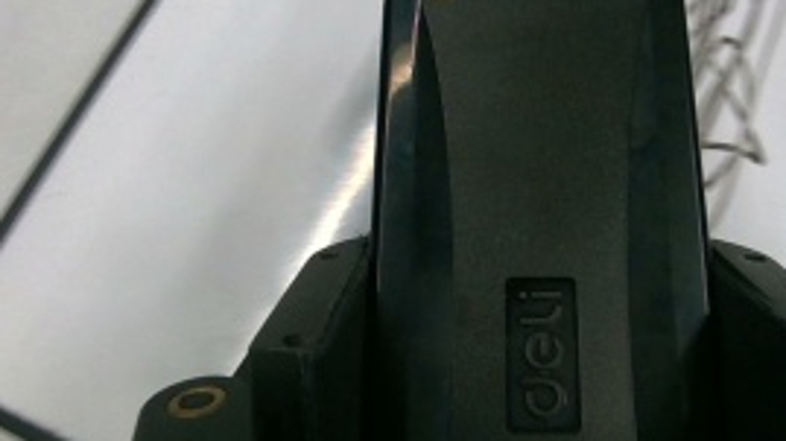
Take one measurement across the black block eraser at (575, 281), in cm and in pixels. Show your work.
True size ~ 4.2 cm
Opposite edges: (375, 281), (705, 281)
Apparent size = 705 - 375 = 330 px
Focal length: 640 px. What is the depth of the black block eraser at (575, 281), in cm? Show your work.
Distance from the camera = focal length * true size / apparent size = 640 * 4.2 / 330 = 8.1 cm
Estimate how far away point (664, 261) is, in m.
0.082
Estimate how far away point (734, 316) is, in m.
0.077
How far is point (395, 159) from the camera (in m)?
0.086
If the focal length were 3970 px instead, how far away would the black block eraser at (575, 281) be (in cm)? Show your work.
Distance from the camera = focal length * true size / apparent size = 3970 * 4.2 / 330 = 50.5 cm
